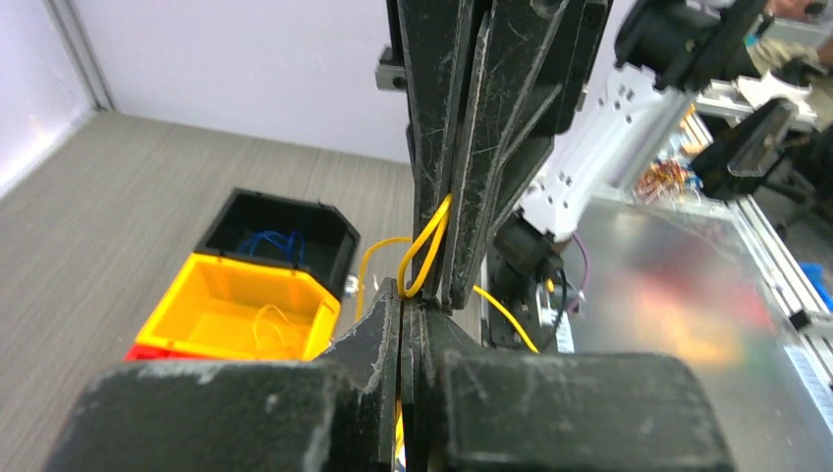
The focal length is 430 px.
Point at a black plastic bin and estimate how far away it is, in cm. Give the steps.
Pixel: (255, 211)
Edges: (219, 214), (353, 258)
Size in pixels = √((353 − 219)² + (258 − 214)²) = 141 px
True size ≈ 18.2 cm
Depth = focal length × true size / size in pixels = 430 × 18.2 / 141 = 55.5 cm
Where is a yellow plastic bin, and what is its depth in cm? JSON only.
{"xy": [241, 310], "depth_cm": 54.2}
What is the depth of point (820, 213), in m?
2.097
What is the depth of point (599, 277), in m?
0.674
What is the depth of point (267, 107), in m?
0.785
